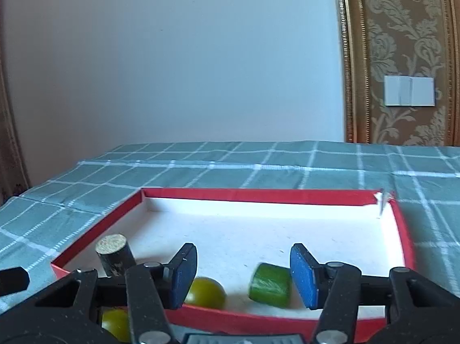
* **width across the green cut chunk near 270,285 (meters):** 0.03
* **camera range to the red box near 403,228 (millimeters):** 244
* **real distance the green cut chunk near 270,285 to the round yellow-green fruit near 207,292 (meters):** 0.05
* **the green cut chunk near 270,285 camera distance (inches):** 8
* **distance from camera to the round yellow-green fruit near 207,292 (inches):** 8
